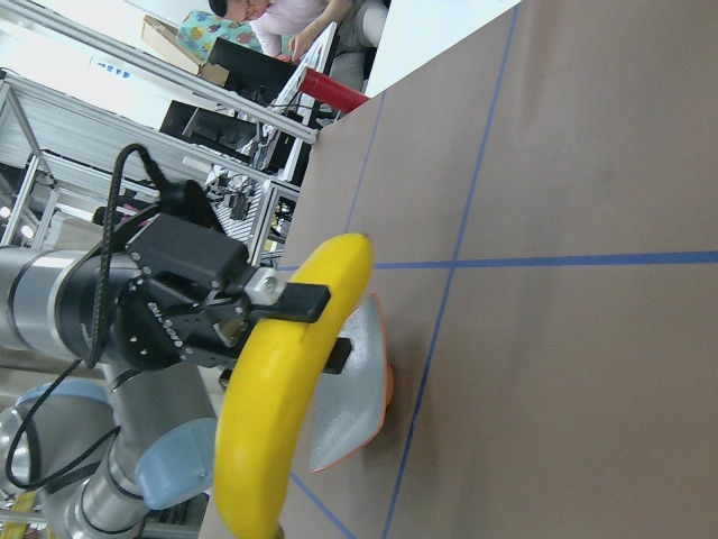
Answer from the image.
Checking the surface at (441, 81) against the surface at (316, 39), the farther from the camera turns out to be the surface at (316, 39).
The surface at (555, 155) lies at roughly 60 cm from the camera.
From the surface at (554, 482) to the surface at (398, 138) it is 69 cm.
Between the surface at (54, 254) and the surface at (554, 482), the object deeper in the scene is the surface at (554, 482).
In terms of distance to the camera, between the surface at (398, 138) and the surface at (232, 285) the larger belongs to the surface at (398, 138).
